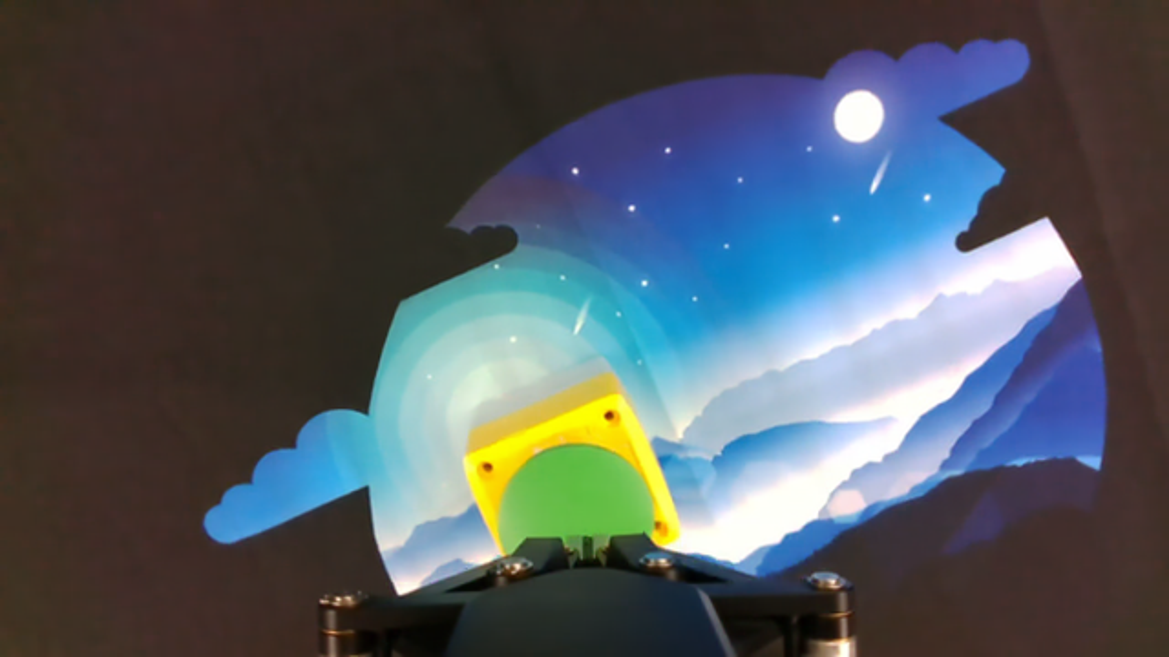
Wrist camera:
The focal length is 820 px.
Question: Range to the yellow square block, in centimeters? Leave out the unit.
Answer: 32.3

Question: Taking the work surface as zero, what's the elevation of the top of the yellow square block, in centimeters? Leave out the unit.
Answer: 6.9

